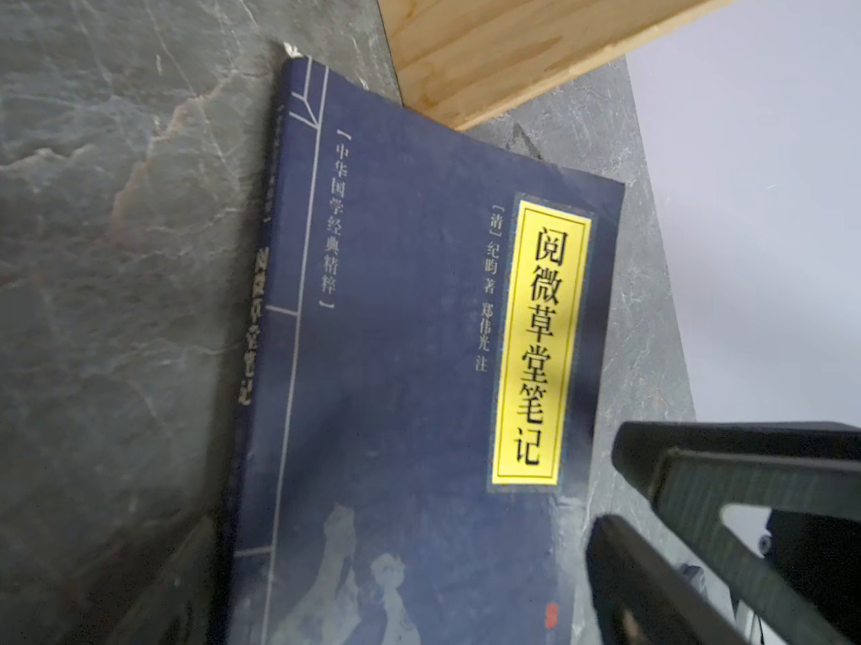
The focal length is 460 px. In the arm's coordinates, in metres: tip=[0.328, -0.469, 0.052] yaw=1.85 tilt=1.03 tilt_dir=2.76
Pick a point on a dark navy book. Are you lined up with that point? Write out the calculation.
Dark navy book: at (432, 281)
Where the gripper would land if lowered vertically: (313, 532)
Gap right in the picture ≈ 0.034 m
Gap up in the picture ≈ 0.063 m
Picture right, in the arm's axes = (cos(yaw), sin(yaw)) = (cos(1.85), sin(1.85)) = (-0.276, 0.961)
Picture up, in the arm's axes = (-sin(yaw), cos(yaw)) = (-0.961, -0.276)
Move = gap right × picture right + gap up × picture up = 0.034 × (-0.276, 0.961) + 0.063 × (-0.961, -0.276) = (-0.070, 0.015) m
Goal = tip + move = (0.328, -0.469) + (-0.070, 0.015) = (0.258, -0.454) m
Length of the move = √((-0.070)² + 0.015²) = 0.072 m
Lined up (within 0.02 m)? 0.072 ≥ 0.02, so no
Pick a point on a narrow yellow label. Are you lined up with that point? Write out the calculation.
Narrow yellow label: at (550, 246)
Where the gripper would land if lowered vertically: (313, 532)
Gap right in the picture ≈ 0.083 m
Gap up in the picture ≈ 0.082 m
Picture right, in the arm's axes = (cos(yaw), sin(yaw)) = (cos(1.85), sin(1.85)) = (-0.276, 0.961)
Picture up, in the arm's axes = (-sin(yaw), cos(yaw)) = (-0.961, -0.276)
Move = gap right × picture right + gap up × picture up = 0.083 × (-0.276, 0.961) + 0.082 × (-0.961, -0.276) = (-0.102, 0.057) m
Goal = tip + move = (0.328, -0.469) + (-0.102, 0.057) = (0.226, -0.412) m
Length of the move = √((-0.102)² + 0.057²) = 0.117 m
Lined up (within 0.02 m)? 0.117 ≥ 0.02, so no
